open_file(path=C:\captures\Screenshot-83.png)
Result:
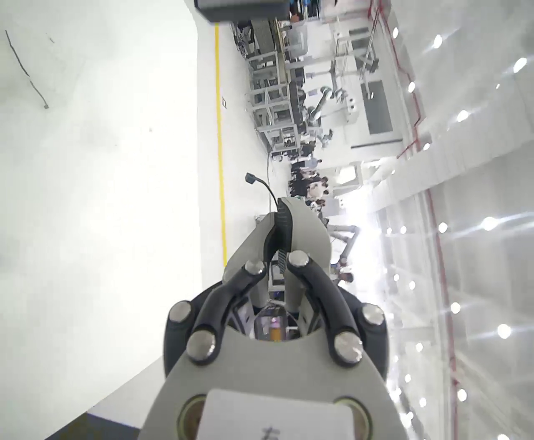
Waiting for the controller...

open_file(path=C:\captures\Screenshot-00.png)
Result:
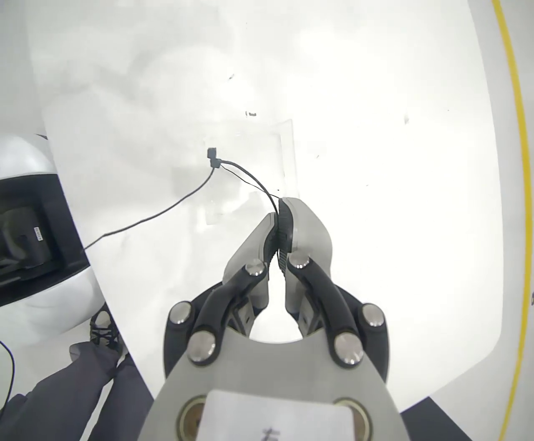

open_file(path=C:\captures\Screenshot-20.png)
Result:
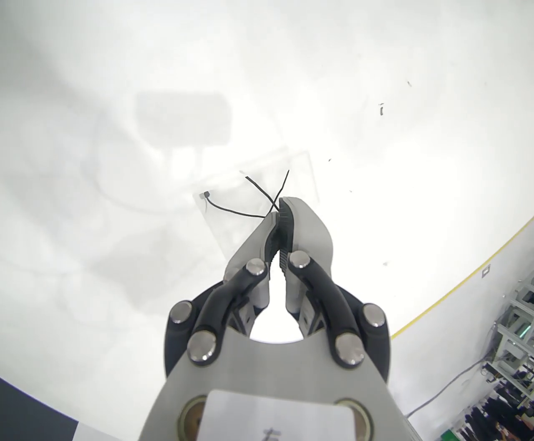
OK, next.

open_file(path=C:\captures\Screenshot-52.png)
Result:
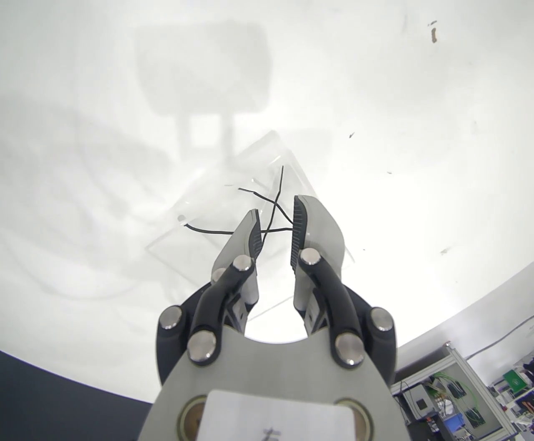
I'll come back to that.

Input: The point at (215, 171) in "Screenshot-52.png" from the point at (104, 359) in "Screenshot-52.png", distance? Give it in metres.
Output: 0.29
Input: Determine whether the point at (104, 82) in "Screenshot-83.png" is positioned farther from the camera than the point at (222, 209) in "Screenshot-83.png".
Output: nope
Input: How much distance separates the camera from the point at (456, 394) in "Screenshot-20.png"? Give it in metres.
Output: 3.22
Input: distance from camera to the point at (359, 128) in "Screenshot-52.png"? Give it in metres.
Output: 0.13
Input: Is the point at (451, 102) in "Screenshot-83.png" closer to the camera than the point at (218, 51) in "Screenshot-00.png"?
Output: nope
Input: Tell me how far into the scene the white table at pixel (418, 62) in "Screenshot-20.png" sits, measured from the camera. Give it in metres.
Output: 0.20
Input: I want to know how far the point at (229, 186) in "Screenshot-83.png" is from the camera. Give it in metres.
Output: 2.74
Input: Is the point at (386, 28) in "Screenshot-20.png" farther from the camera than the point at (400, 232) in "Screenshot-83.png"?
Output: nope
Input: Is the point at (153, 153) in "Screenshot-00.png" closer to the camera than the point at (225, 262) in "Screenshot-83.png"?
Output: yep
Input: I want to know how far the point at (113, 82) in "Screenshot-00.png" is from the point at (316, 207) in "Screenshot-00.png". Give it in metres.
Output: 0.26
